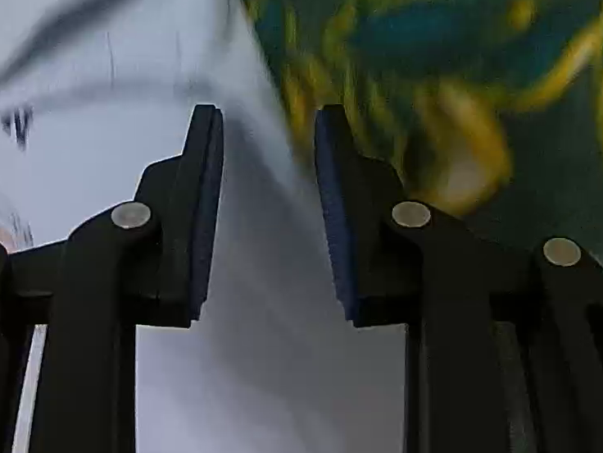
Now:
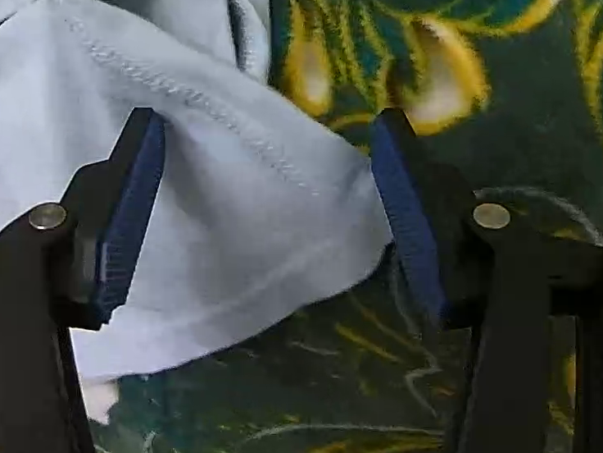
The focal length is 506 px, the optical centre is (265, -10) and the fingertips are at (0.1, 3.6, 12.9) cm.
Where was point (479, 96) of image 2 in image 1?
[503, 169]
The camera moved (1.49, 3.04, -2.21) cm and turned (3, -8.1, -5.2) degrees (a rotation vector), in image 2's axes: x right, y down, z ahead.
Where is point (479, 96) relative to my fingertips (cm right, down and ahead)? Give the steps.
Same point in image 1: (503, 169)
Lens distortion: too large to triangulate
Depth by eye ≈ 12.6 cm
Right of the camera ≈ 5.8 cm
Down from the camera ≈ 2.9 cm
From the fingertips = (right, down, depth) - fingertips = (5.8, 2.9, 12.6) - (0.1, 3.6, 12.9) = (5.7, -0.7, -0.3) cm
Between the fingers? no
